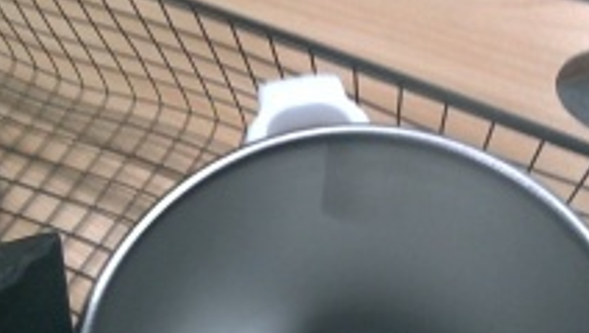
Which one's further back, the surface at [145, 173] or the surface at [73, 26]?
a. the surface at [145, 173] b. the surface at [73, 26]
b.
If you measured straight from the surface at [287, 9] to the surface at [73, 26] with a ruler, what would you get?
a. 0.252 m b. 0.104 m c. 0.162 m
b.
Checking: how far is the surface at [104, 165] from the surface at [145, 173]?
0.019 m
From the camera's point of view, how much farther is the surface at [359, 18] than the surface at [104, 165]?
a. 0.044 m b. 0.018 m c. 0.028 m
a.
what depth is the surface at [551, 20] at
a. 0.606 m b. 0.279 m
b.
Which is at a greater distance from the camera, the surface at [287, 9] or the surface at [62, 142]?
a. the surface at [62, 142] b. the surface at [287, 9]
b.
